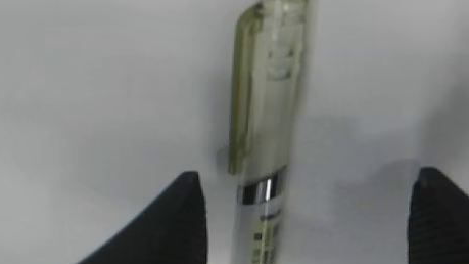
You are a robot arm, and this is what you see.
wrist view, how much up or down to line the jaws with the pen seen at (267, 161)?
0.6 cm up
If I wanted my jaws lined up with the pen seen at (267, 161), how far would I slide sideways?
0.9 cm left
